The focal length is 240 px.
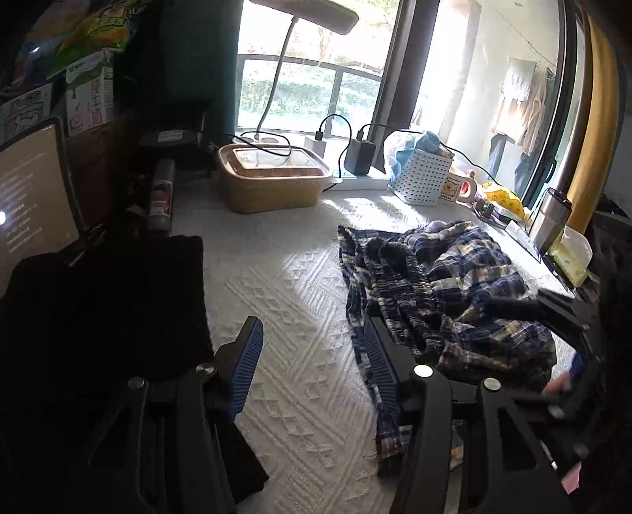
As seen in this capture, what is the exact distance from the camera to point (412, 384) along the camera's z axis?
6.9cm

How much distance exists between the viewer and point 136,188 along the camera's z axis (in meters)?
0.24

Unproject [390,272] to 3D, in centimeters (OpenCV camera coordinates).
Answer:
(7.5, 1.1, 22.4)

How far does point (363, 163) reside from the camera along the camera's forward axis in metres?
0.43

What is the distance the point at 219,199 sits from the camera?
334mm

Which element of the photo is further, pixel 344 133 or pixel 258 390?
pixel 344 133

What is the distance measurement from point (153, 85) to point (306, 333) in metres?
0.40

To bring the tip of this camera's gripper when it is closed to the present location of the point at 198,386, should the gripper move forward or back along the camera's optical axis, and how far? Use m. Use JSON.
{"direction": "back", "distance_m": 0.065}

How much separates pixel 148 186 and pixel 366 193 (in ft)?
1.21

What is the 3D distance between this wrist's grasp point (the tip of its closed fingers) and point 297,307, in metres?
0.09

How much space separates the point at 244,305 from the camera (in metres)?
0.21

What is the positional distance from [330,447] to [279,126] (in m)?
2.06

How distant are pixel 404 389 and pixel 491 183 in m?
0.70

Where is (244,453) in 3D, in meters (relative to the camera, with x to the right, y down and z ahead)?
(-0.042, 0.119, 0.110)

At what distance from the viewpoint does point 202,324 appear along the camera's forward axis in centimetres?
15.9

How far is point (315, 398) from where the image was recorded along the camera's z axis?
0.505ft

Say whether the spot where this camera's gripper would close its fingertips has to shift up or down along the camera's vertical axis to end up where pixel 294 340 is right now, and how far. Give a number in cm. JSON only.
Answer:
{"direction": "down", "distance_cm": 3.0}

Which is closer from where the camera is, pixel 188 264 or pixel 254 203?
pixel 188 264

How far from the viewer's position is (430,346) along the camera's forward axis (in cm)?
14.8

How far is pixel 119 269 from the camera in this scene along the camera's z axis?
0.17 metres

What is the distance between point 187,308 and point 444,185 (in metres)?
0.53

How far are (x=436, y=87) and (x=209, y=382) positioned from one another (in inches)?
101.99

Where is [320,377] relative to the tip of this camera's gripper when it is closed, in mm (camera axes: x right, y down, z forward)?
(7, 53, 37)

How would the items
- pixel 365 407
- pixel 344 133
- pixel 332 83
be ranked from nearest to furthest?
pixel 365 407 < pixel 332 83 < pixel 344 133

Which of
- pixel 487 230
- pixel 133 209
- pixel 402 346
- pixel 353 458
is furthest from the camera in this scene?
pixel 487 230

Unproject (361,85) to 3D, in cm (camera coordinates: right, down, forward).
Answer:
(40.7, -143.0, 157.8)

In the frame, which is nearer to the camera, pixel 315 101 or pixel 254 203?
pixel 254 203
